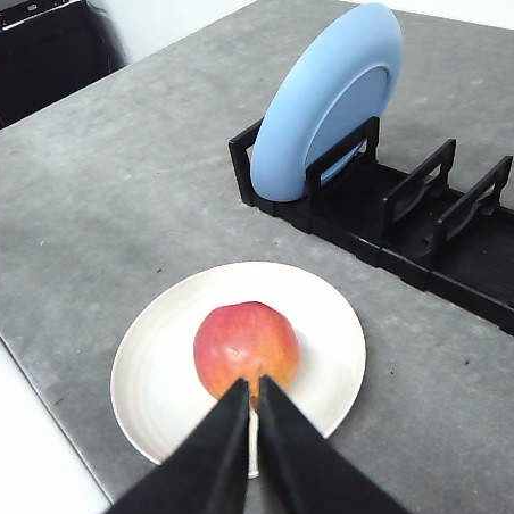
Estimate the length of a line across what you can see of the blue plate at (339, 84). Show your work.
Real size: about 17.9 cm
Edges: (251, 177), (398, 25)
Apparent size = sqrt((398 - 251)^2 + (177 - 25)^2) = 211 px
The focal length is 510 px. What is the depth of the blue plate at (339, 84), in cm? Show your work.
Distance = focal length * real size / apparent size = 510 * 17.9 / 211 = 43.3 cm
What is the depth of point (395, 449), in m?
0.355
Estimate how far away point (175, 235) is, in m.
0.560
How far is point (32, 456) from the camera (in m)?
0.402
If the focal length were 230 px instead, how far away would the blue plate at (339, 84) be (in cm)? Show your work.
Distance = focal length * real size / apparent size = 230 * 17.9 / 211 = 19.5 cm
